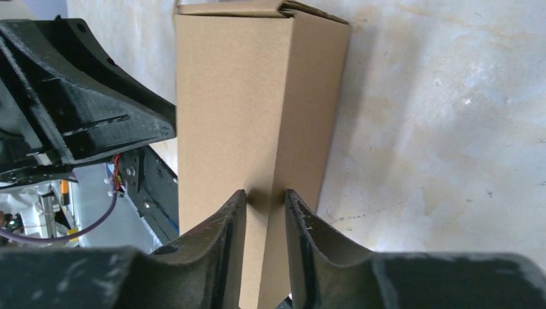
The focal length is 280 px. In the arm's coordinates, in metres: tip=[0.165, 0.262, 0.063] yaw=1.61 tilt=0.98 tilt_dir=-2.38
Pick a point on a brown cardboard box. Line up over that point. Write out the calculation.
Brown cardboard box: pixel (260, 62)
Going straight down, the gripper lands at: (265, 194)
Offset right in the picture ≈ 0.006 m
Offset up in the picture ≈ 0.066 m
Picture right, in the arm's axes = (cos(yaw), sin(yaw)) = (cos(1.61), sin(1.61)) = (-0.039, 0.999)
Picture up, in the arm's axes = (-sin(yaw), cos(yaw)) = (-0.999, -0.039)
Move = offset right * picture right + offset up * picture up = 0.006 * (-0.039, 0.999) + 0.066 * (-0.999, -0.039) = (-0.066, 0.003) m
Goal = tip + move = (0.165, 0.262) + (-0.066, 0.003) = (0.099, 0.265) m
Distance to move = sqrt((-0.066)^2 + 0.003^2) = 0.066 m
Already lined up (within 0.02 m)? 0.066 >= 0.02, so no
